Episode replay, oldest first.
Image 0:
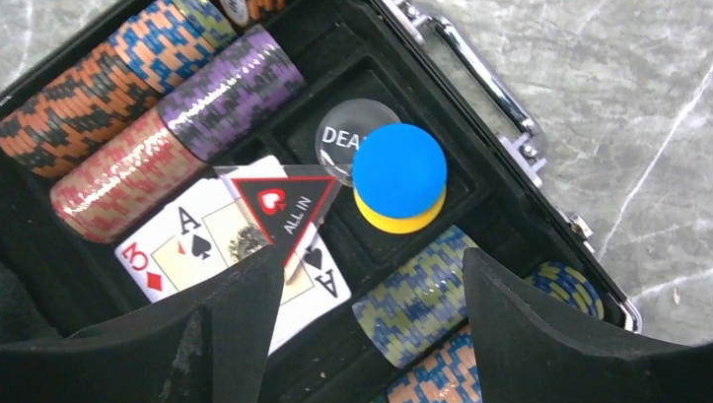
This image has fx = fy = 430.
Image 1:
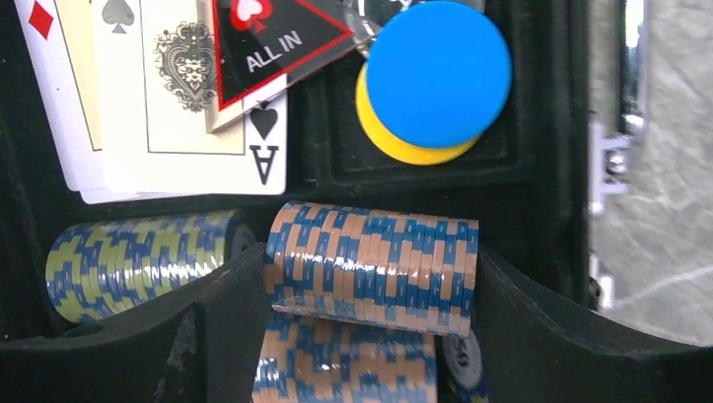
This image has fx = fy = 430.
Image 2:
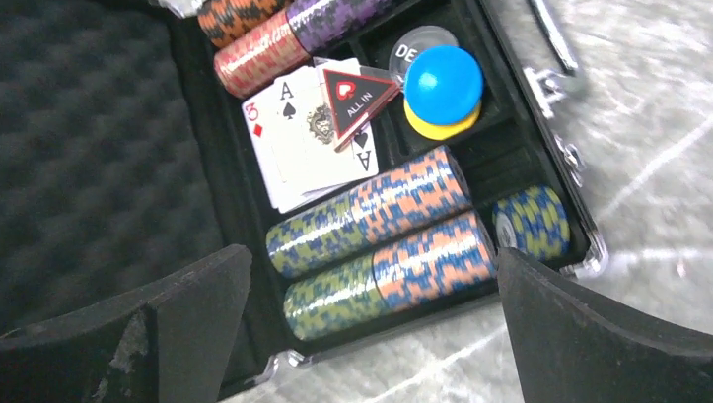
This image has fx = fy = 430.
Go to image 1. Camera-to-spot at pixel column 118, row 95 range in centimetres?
It's 15.6 cm away.
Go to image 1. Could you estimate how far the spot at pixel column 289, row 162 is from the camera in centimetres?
Around 16.3 cm.
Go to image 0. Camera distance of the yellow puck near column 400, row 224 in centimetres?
The depth is 23.0 cm.
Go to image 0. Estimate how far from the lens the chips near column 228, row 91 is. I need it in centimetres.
That's 21.2 cm.
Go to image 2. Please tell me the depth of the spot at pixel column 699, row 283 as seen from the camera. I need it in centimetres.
21.9 cm from the camera.
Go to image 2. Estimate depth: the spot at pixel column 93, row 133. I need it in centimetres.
Close to 28.8 cm.
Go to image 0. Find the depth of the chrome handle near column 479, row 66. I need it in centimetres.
23.8 cm, roughly.
